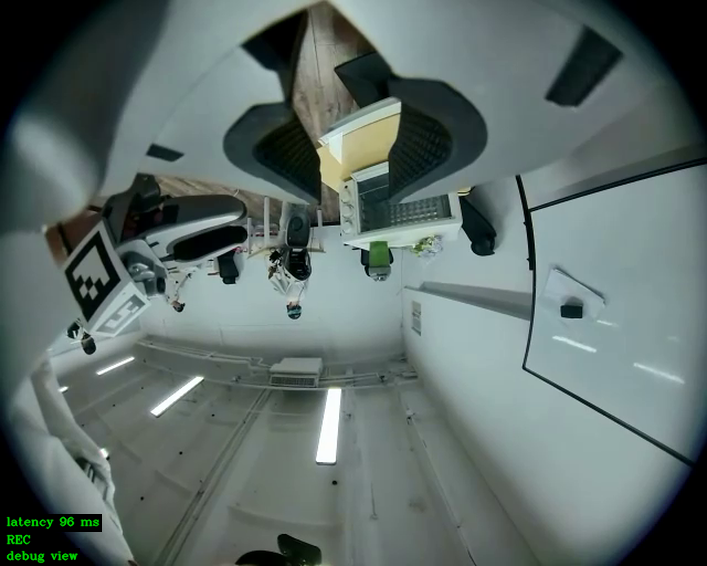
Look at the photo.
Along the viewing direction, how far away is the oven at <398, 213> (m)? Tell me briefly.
The depth is 0.76 meters.
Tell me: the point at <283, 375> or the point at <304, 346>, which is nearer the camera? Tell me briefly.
The point at <283, 375> is nearer.
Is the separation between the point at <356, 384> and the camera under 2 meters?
no
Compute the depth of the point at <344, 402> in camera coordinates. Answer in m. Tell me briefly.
It's about 2.41 meters away.
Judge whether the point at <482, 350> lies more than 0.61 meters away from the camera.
yes
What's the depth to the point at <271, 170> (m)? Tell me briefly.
0.06 meters.
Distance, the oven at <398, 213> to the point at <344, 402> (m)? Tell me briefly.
~2.86 meters
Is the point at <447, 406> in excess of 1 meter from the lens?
yes
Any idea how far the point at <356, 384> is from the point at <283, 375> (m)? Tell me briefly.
They're about 1.39 meters apart.
